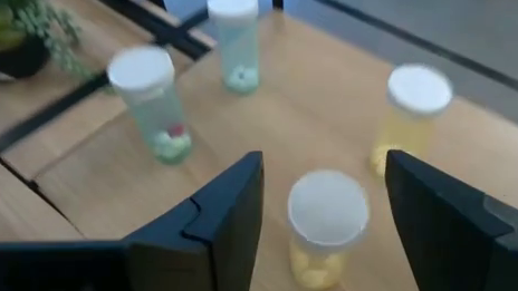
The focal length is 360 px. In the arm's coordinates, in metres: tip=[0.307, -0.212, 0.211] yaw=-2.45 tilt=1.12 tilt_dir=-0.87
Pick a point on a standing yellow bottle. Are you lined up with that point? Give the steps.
Standing yellow bottle: at (322, 225)
Where the gripper would land if it went straight down: (328, 189)
Gap right in the image ≈ -0.003 m
Gap up in the image ≈ -0.013 m
Image right, in the arm's axes = (cos(yaw), sin(yaw)) = (cos(-2.45), sin(-2.45)) = (-0.770, -0.638)
Image up, in the arm's axes = (-sin(yaw), cos(yaw)) = (0.638, -0.770)
Move = gap right × image right + gap up × image up = -0.003 × (-0.770, -0.638) + (-0.013) × (0.638, -0.770) = (-0.006, 0.012) m
Goal = tip + move = (0.307, -0.212) + (-0.006, 0.012) = (0.301, -0.200) m
Length of the move = √((-0.006)² + 0.012²) = 0.013 m
Lined up (within 0.02 m)? 0.013 < 0.02, so yes
